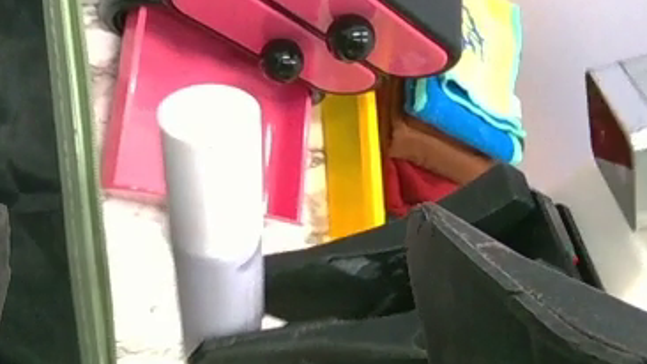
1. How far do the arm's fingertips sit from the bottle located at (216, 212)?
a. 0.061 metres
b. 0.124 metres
a. 0.061 metres
